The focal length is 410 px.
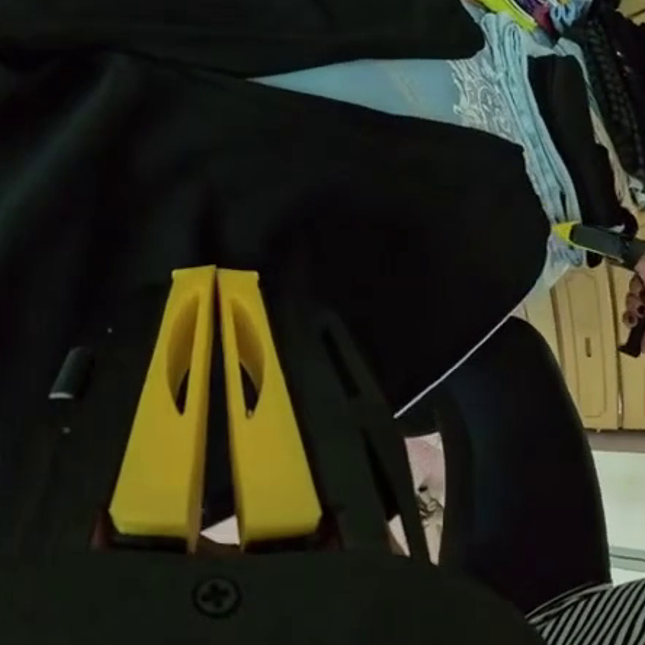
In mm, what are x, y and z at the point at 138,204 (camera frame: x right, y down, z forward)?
(-100, -66, 203)

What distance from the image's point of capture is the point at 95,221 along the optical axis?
0.19 metres

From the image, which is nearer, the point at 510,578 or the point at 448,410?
the point at 510,578

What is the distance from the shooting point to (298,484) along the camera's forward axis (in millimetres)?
71

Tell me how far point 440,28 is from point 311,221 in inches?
15.57

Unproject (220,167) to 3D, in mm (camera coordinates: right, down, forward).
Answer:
(-61, -96, 236)

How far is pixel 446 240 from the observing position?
370 mm

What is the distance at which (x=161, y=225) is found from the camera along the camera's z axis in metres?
0.21

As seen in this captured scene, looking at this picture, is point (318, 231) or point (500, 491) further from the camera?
point (500, 491)

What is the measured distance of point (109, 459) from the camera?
65 mm

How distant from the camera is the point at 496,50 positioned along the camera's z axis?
1.855 ft

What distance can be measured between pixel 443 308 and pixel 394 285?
0.07 m

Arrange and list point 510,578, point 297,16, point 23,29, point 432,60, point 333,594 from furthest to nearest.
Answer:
point 432,60 → point 510,578 → point 297,16 → point 23,29 → point 333,594

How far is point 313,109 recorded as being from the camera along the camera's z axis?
0.29 meters

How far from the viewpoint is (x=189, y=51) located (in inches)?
9.00

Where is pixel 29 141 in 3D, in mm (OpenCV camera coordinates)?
(-142, -91, 154)

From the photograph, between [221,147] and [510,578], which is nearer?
[221,147]

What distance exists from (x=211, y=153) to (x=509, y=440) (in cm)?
42.6

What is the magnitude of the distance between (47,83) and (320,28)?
10.06 inches

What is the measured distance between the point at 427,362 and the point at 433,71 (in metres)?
0.35

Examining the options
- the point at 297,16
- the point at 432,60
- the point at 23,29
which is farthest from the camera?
the point at 432,60

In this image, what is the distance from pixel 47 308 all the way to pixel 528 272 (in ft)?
1.60

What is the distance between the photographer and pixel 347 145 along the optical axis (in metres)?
0.30
